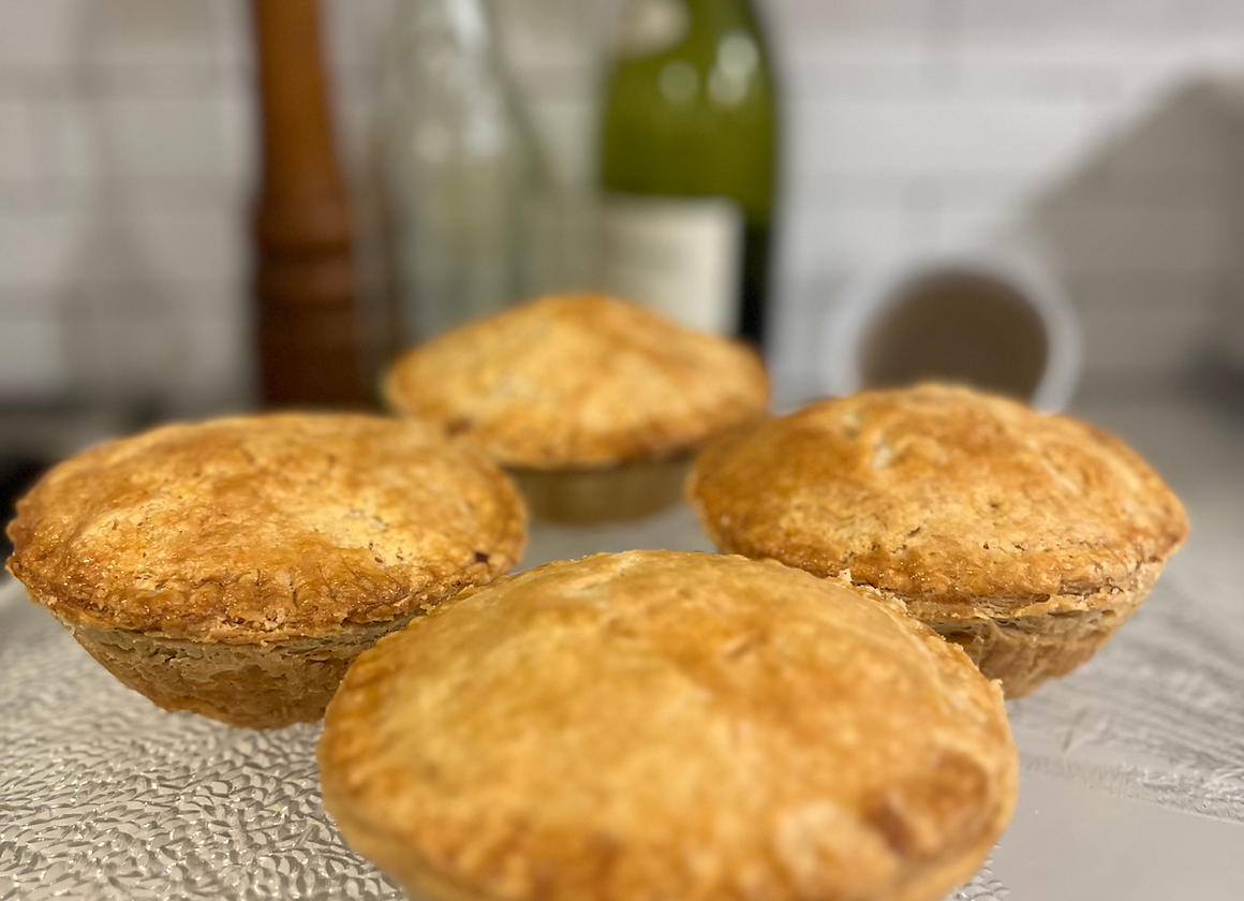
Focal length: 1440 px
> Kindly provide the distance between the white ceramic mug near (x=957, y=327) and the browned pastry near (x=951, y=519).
About 0.231 metres.
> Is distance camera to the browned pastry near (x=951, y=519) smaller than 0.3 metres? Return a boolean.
False
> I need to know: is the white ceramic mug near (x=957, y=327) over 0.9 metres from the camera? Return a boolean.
False
